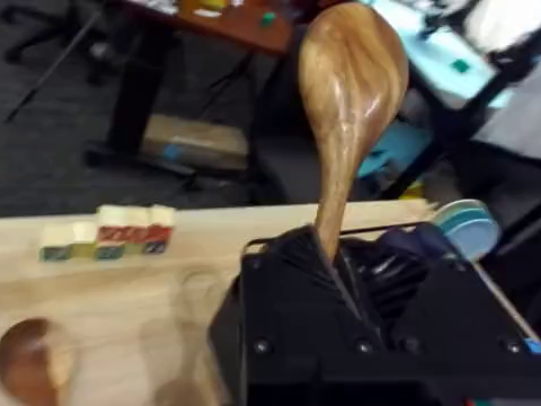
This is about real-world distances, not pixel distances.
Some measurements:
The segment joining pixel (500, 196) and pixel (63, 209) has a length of 7.3 feet.
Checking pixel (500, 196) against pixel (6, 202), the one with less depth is pixel (6, 202).
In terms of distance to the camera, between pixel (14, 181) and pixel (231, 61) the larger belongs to pixel (231, 61).
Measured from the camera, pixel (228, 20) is 5.1 feet away.
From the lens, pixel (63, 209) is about 5.3 feet away.
